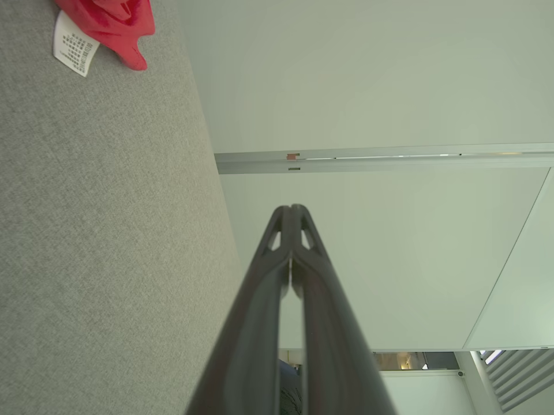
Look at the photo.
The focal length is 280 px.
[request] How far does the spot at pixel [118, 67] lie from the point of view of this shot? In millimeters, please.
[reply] Its depth is about 210 mm.
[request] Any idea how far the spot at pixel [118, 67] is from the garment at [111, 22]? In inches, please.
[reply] Around 1.6 in, point to point.
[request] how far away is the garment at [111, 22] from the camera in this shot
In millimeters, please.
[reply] Its depth is about 174 mm.
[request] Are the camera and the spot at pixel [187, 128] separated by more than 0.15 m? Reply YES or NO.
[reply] YES
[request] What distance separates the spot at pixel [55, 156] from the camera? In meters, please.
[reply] I'd estimate 0.164 m.
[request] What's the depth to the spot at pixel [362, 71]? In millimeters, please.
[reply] Maybe 646 mm.
